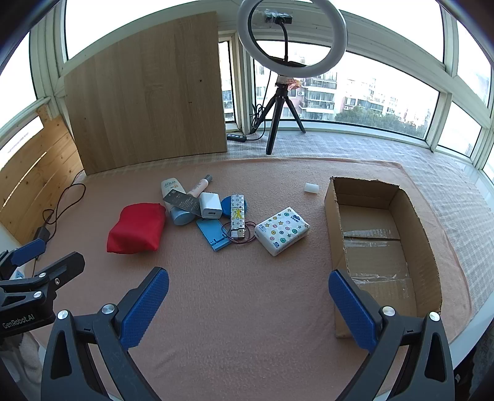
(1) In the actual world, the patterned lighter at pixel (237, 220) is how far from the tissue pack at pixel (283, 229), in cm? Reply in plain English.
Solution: Straight-line distance, the patterned lighter at pixel (237, 220) to the tissue pack at pixel (283, 229): 8.0 centimeters.
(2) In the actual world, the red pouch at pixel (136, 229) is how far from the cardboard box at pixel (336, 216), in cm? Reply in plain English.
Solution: Straight-line distance, the red pouch at pixel (136, 229) to the cardboard box at pixel (336, 216): 32.3 centimeters.
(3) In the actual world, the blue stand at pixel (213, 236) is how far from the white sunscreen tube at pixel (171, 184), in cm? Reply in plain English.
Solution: Straight-line distance, the blue stand at pixel (213, 236) to the white sunscreen tube at pixel (171, 184): 16.2 centimeters.
